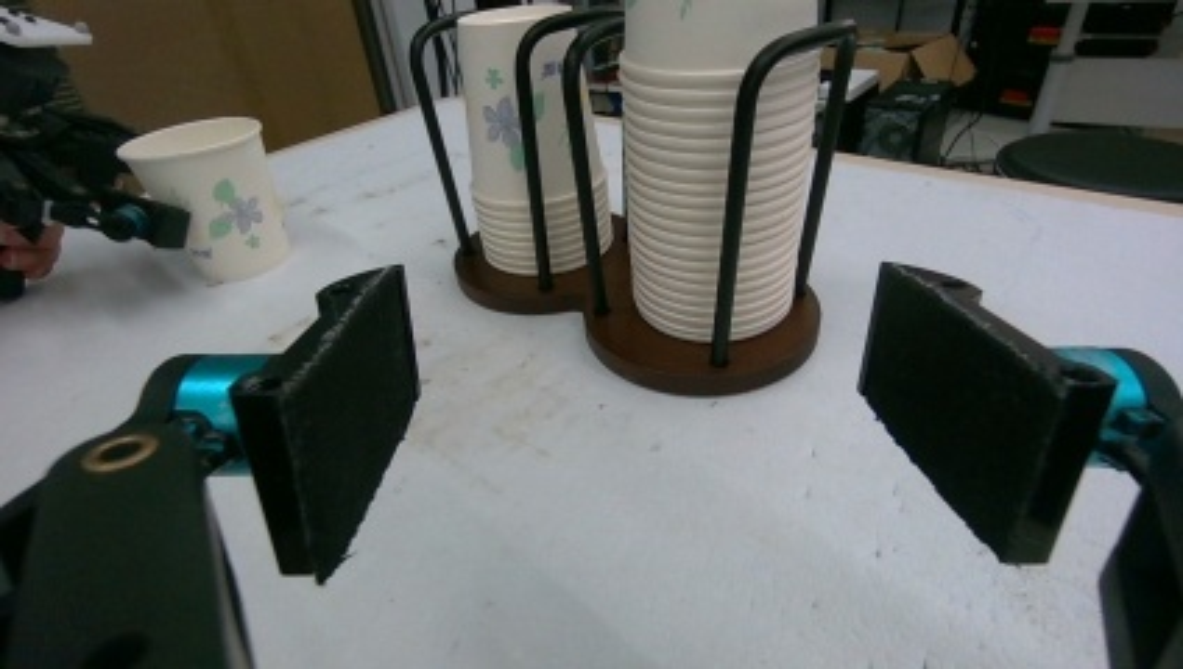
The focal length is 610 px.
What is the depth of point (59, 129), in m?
0.327
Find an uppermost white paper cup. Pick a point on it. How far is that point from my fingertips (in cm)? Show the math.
Where the fingertips would meet: pixel (638, 380), depth: about 11.2 cm
Uppermost white paper cup: pixel (193, 160), depth: about 32.4 cm
Ahead = object depth - fingertip depth = 32.4 - 11.2 = 21.2 cm
Right of the fingertips: about -22.2 cm
Down from the fingertips: about -10.3 cm
Total distance = sqrt(ahead^2 + right^2 + down^2) = sqrt(21.2^2 + (-22.2)^2 + (-10.3)^2) = 32.4 cm
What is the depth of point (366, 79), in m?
2.040
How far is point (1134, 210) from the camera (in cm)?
34.0
